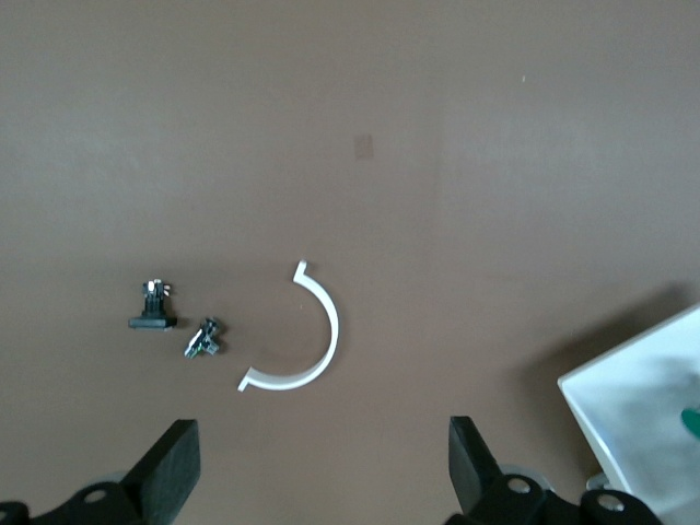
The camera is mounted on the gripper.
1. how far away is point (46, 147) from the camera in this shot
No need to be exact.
Approximately 0.54 m.
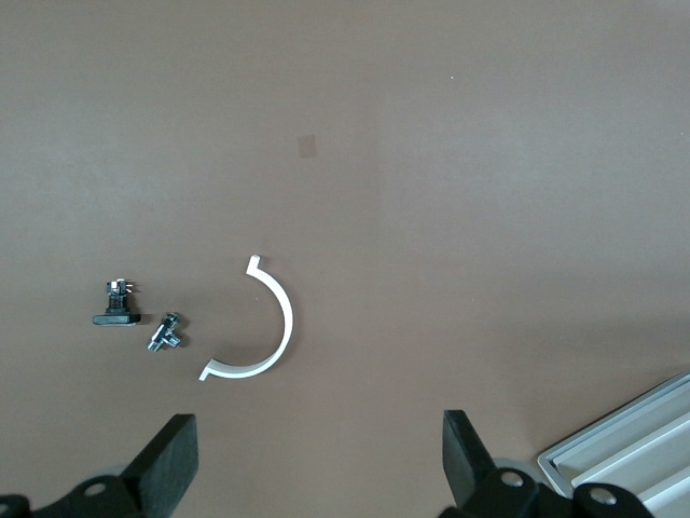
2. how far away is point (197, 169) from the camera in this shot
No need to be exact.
Approximately 0.57 m.
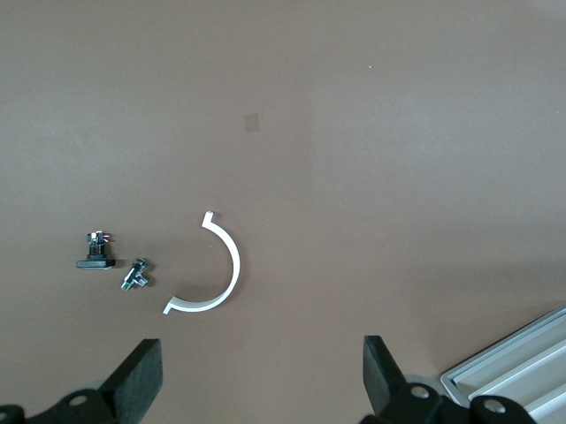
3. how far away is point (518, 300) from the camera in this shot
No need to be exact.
Approximately 0.60 m.
